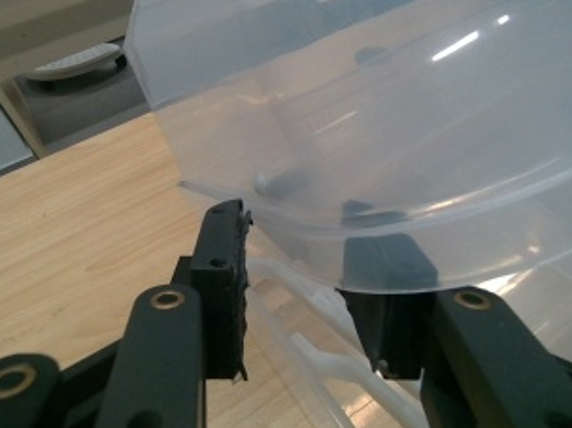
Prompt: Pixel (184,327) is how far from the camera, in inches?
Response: Somewhere near 2.5 inches.

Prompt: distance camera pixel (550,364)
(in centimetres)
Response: Maybe 6.0 centimetres.

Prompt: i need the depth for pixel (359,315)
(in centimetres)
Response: 9.4 centimetres from the camera.

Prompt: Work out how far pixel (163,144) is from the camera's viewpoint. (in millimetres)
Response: Maybe 426 millimetres.

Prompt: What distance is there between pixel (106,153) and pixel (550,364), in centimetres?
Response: Close to 43.6 centimetres.

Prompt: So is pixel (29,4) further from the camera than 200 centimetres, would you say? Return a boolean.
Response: False

